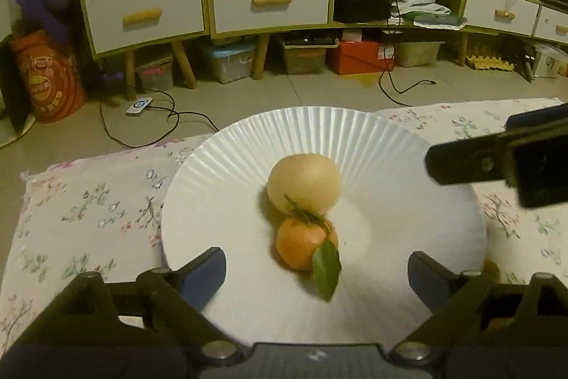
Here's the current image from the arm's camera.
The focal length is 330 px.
Input: How about the large pale yellow fruit at (308,178), does it exceed 97 millimetres across? Reply YES or NO.
Output: NO
Input: I'd like the distance from the camera to the small round fruit at (299,238). In millimetres, please.
Output: 194 millimetres
